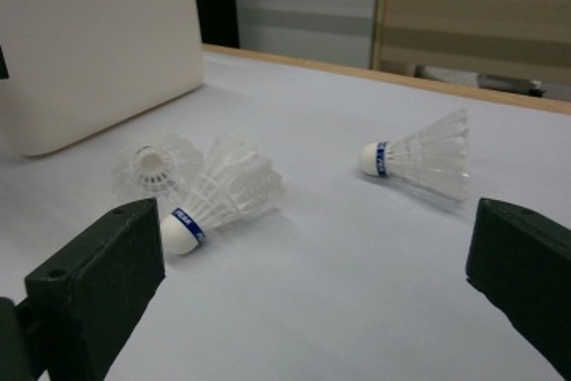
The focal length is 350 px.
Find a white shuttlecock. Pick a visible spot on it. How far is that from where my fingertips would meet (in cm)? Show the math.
Where the fingertips would meet: pixel (310, 210), depth ≈ 11.2 cm
White shuttlecock: pixel (425, 159), depth ≈ 23.0 cm
Forward = object depth - fingertip depth = 23.0 - 11.2 = 11.8 cm
Right of the fingertips ≈ 8.7 cm
Down from the fingertips ≈ -2.7 cm
Total distance = sqrt(forward^2 + right^2 + down^2) = sqrt(11.8^2 + 8.7^2 + (-2.7)^2) = 14.9 cm
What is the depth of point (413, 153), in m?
0.238
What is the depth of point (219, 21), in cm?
146.7
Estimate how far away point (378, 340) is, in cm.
16.3
